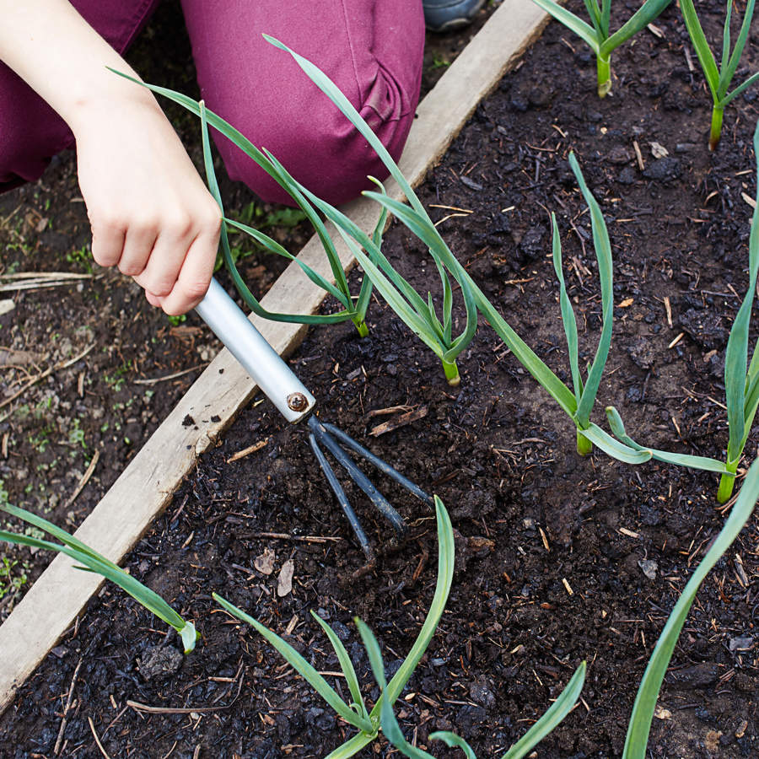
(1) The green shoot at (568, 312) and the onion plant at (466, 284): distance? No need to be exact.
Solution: 51 mm
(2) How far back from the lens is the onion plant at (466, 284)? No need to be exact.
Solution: 555 mm
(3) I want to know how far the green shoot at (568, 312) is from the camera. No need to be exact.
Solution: 554 mm
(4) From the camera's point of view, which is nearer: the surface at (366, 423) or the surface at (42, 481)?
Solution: the surface at (366, 423)
